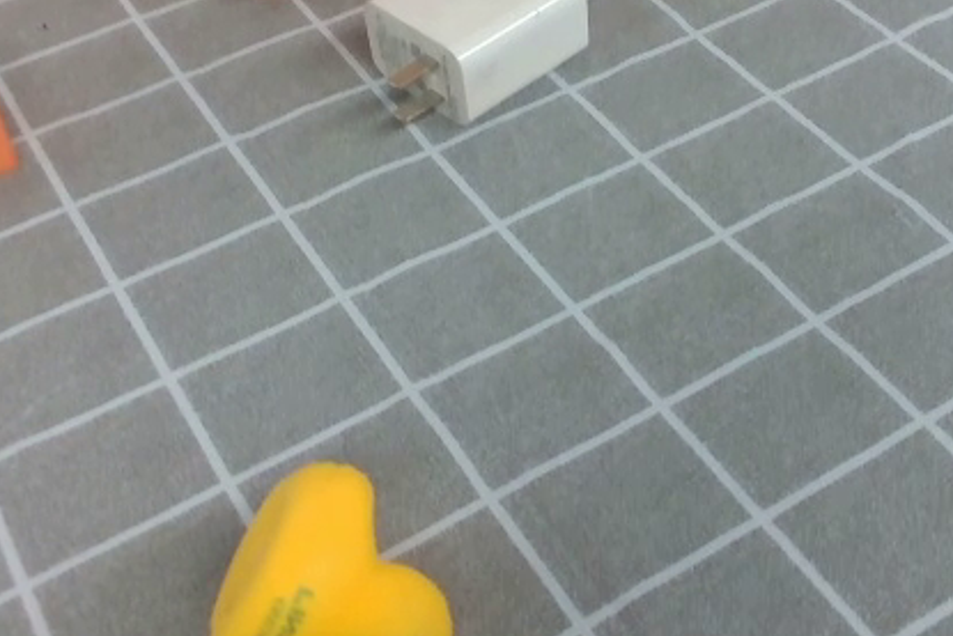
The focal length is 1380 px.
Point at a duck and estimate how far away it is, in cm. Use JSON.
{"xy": [327, 614], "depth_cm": 26.3}
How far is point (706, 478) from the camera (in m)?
0.324
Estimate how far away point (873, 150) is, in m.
0.406
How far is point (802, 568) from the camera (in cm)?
30.6
